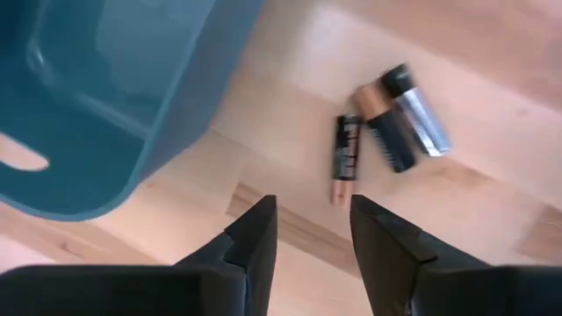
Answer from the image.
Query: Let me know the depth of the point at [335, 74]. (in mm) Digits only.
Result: 153
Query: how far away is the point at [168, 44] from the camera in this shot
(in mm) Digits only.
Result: 157
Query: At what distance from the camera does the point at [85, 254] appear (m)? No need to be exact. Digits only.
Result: 0.19
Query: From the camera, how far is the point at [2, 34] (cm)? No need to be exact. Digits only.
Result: 15
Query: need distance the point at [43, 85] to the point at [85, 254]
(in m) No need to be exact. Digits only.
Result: 0.11
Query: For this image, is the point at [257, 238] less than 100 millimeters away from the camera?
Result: yep
